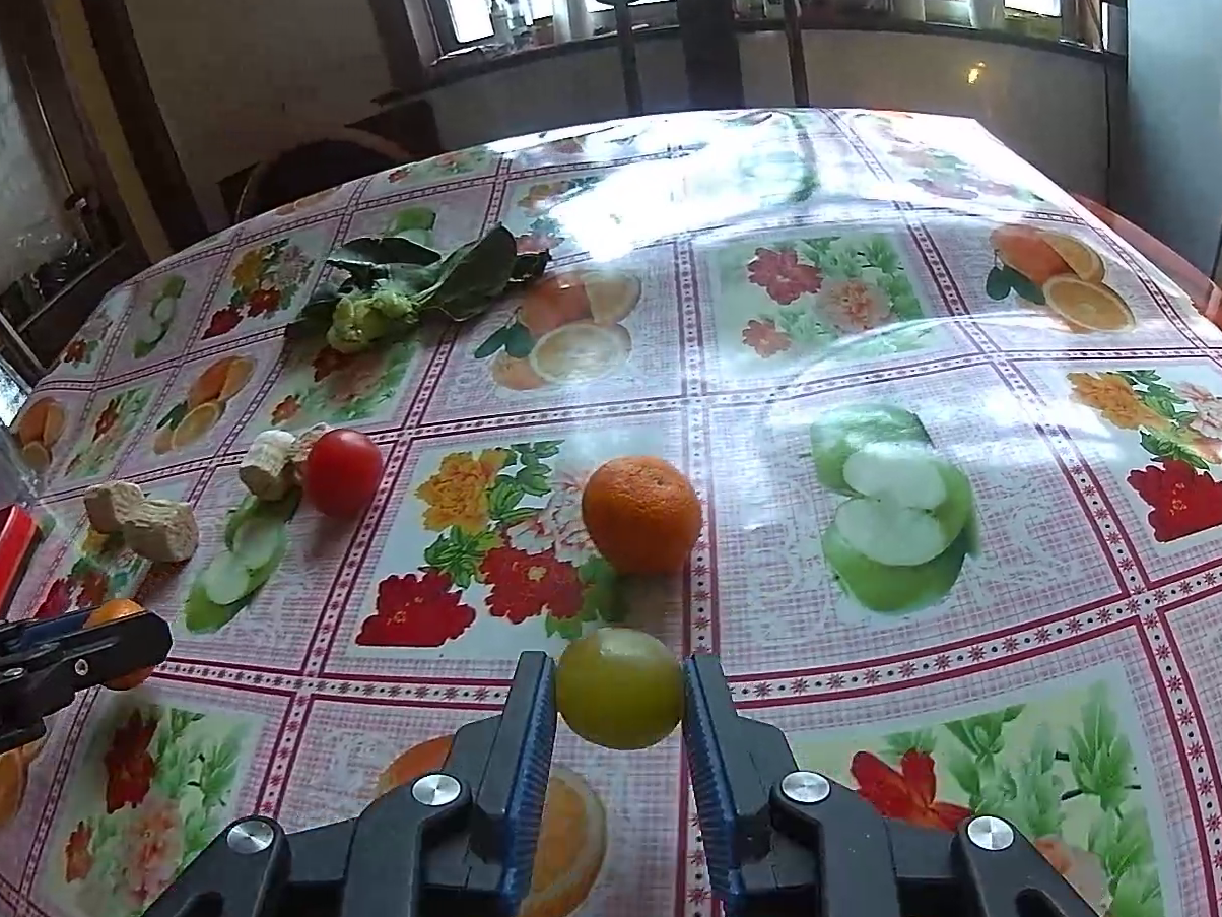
<question>With image rows numbered from the top starting at zero, is the row number of the red tomato @ (346, 463) larger than that of the yellow-green fruit @ (617, 678)?</question>
<answer>No</answer>
<question>Nudge the orange @ (639, 504) a little leftward in the picture: are the red tomato @ (346, 463) and the orange @ (639, 504) then further apart or closer together?</question>
<answer>Closer together</answer>
<question>Rotate the picture 270 degrees clockwise. Does the red tomato @ (346, 463) end up above or below the yellow-green fruit @ (617, 678)?</question>
<answer>Below</answer>
<question>If a portrait-mode effect kept the foreground crisp and blurred the background, which of the red tomato @ (346, 463) or the yellow-green fruit @ (617, 678) would end up blurrier?</question>
<answer>The red tomato</answer>
